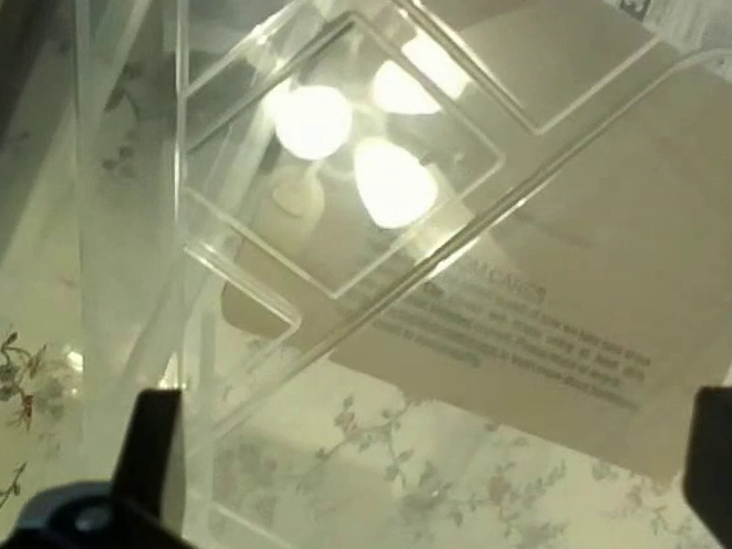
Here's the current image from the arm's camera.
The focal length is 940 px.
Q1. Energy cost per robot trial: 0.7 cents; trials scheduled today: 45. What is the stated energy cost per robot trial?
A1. The stated energy cost per robot trial is 0.7 cents.

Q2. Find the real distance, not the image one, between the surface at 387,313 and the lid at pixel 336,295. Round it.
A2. 1 in

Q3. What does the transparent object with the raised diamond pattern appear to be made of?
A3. It appears to be made of clear plastic.

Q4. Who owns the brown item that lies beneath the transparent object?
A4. The owner of the brown item cannot be determined from the photo.

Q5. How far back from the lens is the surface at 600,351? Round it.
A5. 19 in

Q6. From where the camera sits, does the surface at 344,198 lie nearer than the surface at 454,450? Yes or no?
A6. Yes

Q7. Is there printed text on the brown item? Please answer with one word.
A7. Yes

